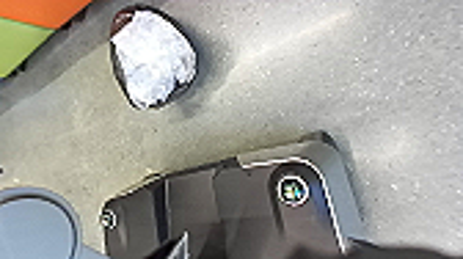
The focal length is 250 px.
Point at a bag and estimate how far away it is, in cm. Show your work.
Location: (155, 61)
Opposite edges: (116, 72), (184, 34)
Apparent span = √((184 - 116)² + (72 - 34)²) = 78 px
Real span ≈ 22.6 cm
Depth = focal length × real span / apparent span = 250 × 22.6 / 78 = 72.4 cm
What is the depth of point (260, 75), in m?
0.75
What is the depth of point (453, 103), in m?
0.54
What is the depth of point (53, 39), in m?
1.27
